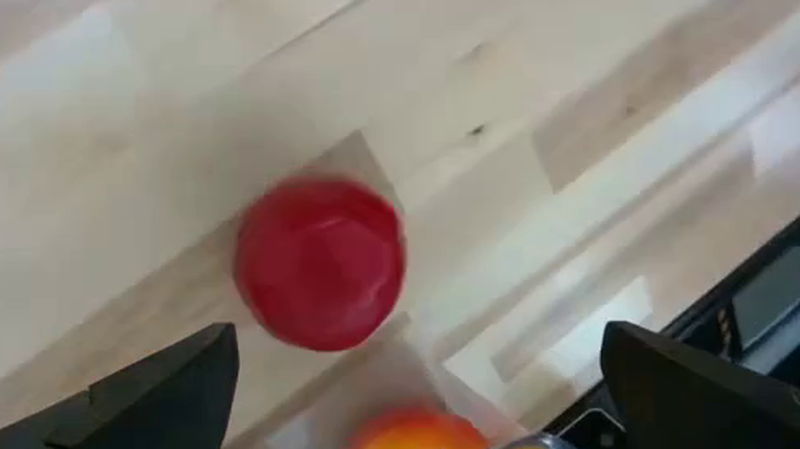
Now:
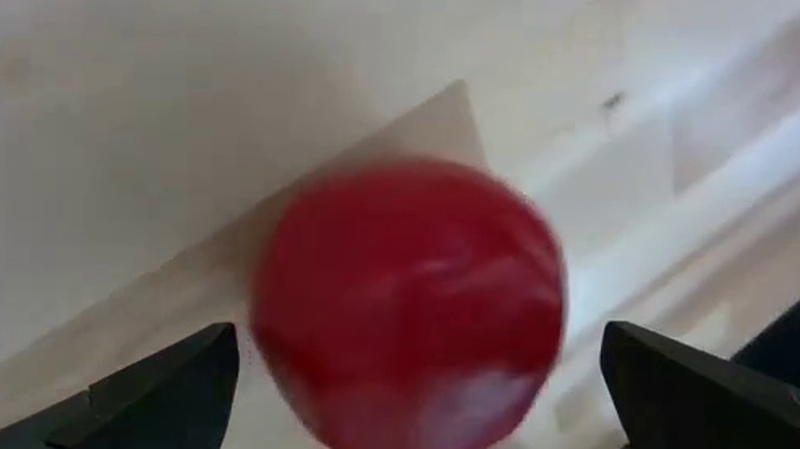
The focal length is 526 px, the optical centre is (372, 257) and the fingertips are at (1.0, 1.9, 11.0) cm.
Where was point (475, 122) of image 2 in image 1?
[372, 153]
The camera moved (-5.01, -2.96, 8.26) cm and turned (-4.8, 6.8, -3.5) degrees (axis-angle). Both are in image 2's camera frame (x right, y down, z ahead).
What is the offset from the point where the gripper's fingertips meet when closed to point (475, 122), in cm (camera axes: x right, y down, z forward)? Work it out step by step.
Match in image 1: (372, 153)
Lens distortion: small
With the camera's turn undone = (372, 153) rotated by (4.8, -6.8, 3.5) degrees = (317, 104)
Disparity in x = 317 - 475 = -158 px
Pixels from centre = 317 - 372 = -55 px
Depth = (focal length · move right - pixels from centre · move ahead) / disparity = (526 · (-5.01) - (-55) · 8.26) / (-158) = (-2635.26 - (-454.3)) / (-158) = -2180.96 / (-158) = 13.8 cm
Right of the camera = (x - centre x) · depth / focal length = (475 - 372) · 13.8 / 526 = 2.7 cm
Down from the camera = (y - centre y) · depth / focal length = (122 - 257) · 13.8 / 526 = -3.5 cm
Offset = (right, down, depth) - fingertips = (2.7, -3.5, 13.8) - (1.0, 1.9, 11.0) = (1.7, -5.4, 2.8) cm
Between the fingers? no
